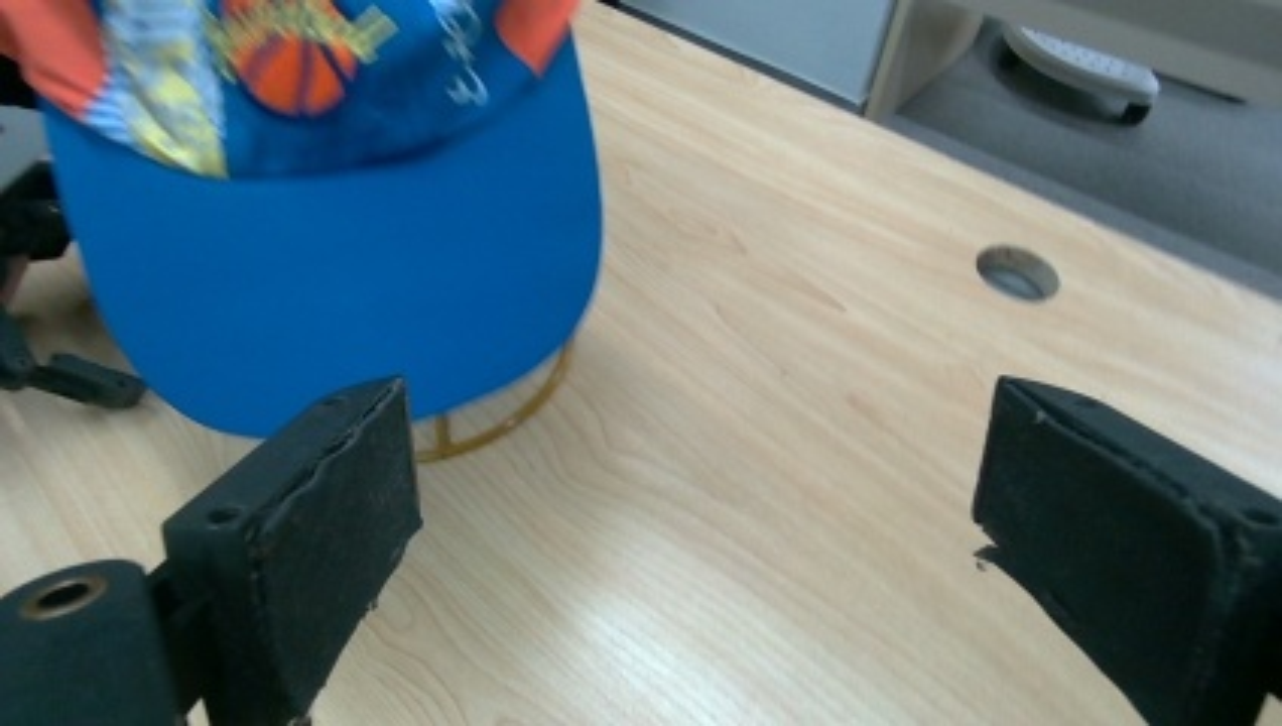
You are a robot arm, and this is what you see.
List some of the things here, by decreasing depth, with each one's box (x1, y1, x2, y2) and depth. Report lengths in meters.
1. gold wire stand: [414, 342, 571, 463]; 0.316 m
2. blue cap: [45, 0, 602, 436]; 0.171 m

